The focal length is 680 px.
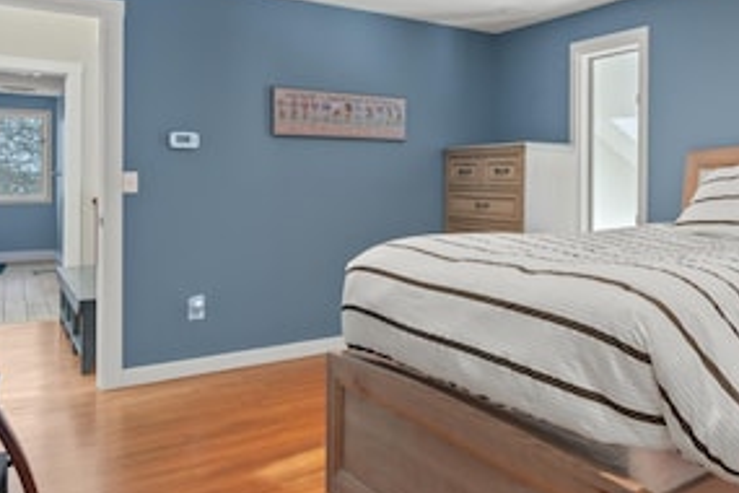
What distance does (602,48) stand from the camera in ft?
13.5

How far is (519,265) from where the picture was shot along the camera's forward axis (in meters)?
1.76

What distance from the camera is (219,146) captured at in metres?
4.42

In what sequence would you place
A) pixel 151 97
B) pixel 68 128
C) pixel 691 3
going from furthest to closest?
pixel 68 128, pixel 151 97, pixel 691 3

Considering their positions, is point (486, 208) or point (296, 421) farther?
point (486, 208)

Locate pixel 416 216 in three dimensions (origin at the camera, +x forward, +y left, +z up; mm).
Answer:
(5040, -379, 226)

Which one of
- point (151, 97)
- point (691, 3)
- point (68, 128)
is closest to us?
point (691, 3)

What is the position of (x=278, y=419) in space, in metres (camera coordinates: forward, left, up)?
(3.50, 0.37, -0.79)

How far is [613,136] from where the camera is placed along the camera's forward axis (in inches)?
173

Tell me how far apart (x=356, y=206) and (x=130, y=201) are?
1.33 meters

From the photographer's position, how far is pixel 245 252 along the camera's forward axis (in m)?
4.55

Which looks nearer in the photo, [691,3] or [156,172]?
[691,3]

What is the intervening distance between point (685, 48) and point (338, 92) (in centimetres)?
227

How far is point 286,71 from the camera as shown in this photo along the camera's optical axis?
452cm

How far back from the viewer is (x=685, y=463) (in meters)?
1.34

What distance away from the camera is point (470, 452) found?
173 cm

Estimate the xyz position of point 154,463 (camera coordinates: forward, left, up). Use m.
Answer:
(3.10, 0.78, -0.84)

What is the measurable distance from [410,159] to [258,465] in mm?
2587

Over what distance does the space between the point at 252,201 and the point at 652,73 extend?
2.57 metres

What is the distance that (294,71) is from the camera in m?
4.54

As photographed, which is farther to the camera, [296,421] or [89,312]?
[89,312]

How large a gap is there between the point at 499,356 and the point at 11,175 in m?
9.93

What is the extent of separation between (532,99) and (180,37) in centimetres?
230
